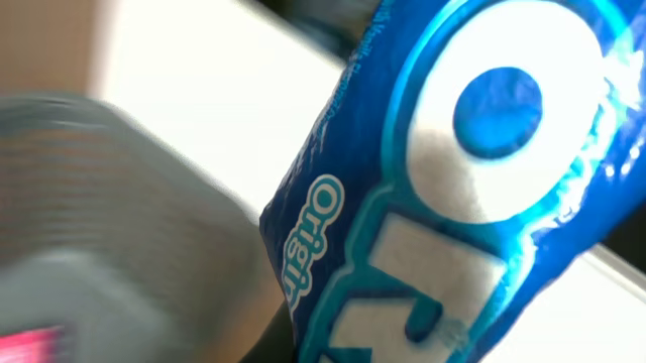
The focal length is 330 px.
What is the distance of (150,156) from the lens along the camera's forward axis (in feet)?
1.216

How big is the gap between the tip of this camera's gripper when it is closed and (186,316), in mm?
464

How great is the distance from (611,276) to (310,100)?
0.606 meters

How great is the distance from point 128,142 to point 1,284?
26.1 centimetres

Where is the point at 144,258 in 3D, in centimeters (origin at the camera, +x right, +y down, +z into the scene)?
(-24.5, 10.3, 44.1)

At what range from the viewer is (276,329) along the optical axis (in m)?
0.066

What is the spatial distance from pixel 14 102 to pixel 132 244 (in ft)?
0.671

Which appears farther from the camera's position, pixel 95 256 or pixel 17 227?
pixel 95 256

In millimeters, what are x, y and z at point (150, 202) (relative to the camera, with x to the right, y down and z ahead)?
(-211, 24, 394)

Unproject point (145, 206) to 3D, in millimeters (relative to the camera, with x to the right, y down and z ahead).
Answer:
(-219, 29, 398)

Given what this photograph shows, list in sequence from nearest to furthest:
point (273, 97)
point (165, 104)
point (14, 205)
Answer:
1. point (14, 205)
2. point (273, 97)
3. point (165, 104)

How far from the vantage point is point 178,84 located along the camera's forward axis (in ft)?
2.001

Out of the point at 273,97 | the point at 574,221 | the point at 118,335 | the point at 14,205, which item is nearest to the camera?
the point at 574,221

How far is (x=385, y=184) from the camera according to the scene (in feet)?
0.210

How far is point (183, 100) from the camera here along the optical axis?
0.625m

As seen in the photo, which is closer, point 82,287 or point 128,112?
point 82,287

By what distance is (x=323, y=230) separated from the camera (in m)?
0.071

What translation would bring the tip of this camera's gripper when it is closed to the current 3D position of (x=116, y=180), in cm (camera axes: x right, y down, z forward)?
(-24.8, -3.5, 29.2)

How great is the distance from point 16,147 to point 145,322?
273mm

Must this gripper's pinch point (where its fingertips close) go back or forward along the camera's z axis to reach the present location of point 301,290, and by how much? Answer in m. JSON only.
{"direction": "back", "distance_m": 0.025}

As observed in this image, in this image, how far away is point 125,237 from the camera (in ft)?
1.408

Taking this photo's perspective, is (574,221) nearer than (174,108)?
Yes

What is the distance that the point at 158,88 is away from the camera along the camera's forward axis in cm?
62.5

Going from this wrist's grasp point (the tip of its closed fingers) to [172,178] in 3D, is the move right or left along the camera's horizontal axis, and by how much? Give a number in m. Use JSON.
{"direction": "left", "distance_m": 0.181}

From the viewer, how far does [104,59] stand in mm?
625
